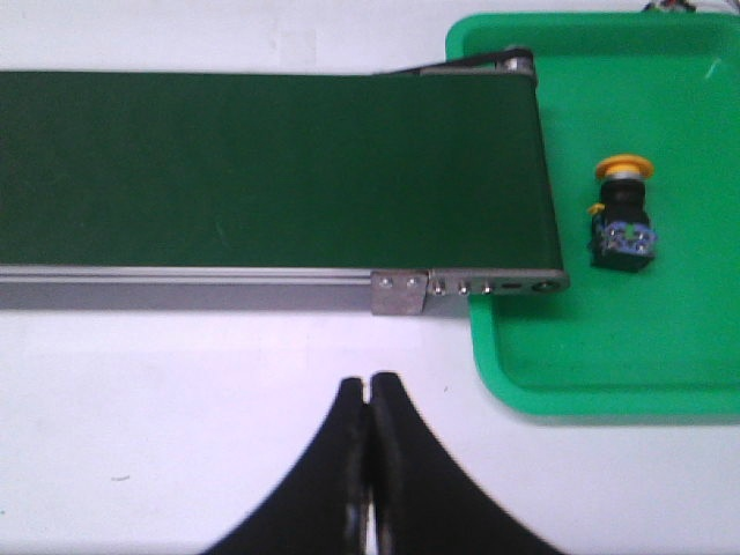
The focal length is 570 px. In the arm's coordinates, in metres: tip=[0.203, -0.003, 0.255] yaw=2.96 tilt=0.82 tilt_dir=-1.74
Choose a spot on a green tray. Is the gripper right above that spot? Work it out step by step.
Green tray: pixel (601, 370)
Going straight down, the gripper lands at: (388, 505)
Error right in the picture ≈ 0.136 m
Error up in the picture ≈ 0.076 m
Picture right, in the arm's axes = (cos(yaw), sin(yaw)) = (cos(2.96), sin(2.96)) = (-0.984, 0.181)
Picture up, in the arm's axes = (-sin(yaw), cos(yaw)) = (-0.181, -0.984)
Move = error right × picture right + error up × picture up = 0.136 × (-0.984, 0.181) + 0.076 × (-0.181, -0.984) = (-0.148, -0.050) m
Goal = tip + move = (0.203, -0.003) + (-0.148, -0.050) = (0.055, -0.053) m
Length of the move = √((-0.148)² + (-0.050)²) = 0.156 m
Lined up (within 0.02 m)? 0.156 ≥ 0.02, so no
